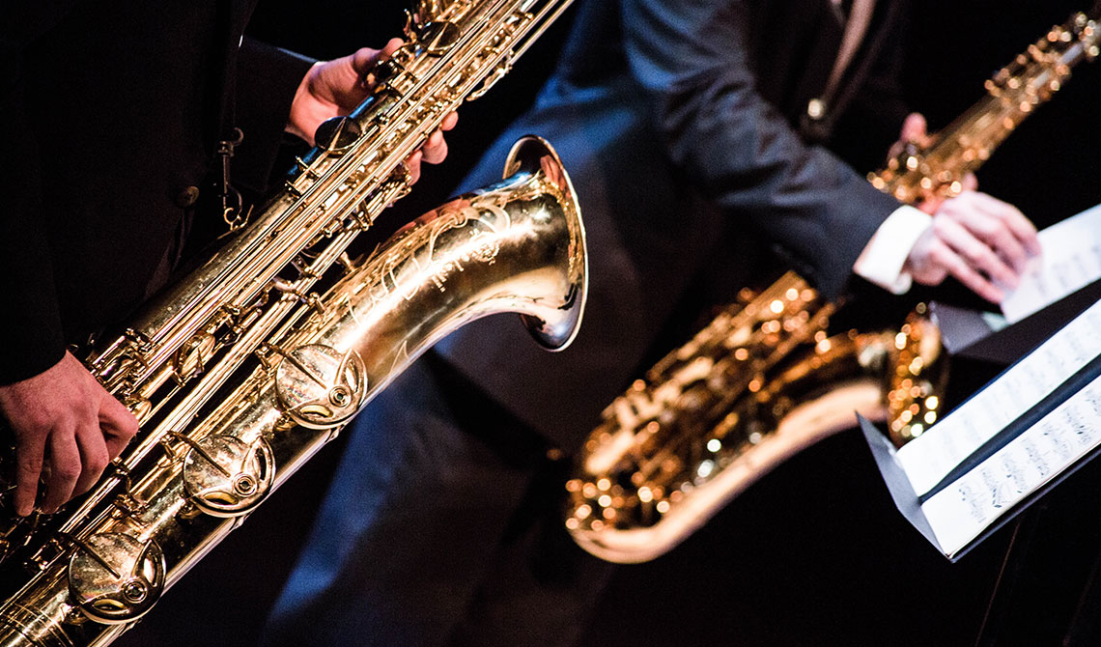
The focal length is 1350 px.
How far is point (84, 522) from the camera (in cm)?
92.2
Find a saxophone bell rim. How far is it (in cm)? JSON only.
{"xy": [579, 275], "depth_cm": 107.2}
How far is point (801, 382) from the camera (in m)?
1.45
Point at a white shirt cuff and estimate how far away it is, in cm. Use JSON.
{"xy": [891, 249], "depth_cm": 118.0}
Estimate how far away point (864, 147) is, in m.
1.56
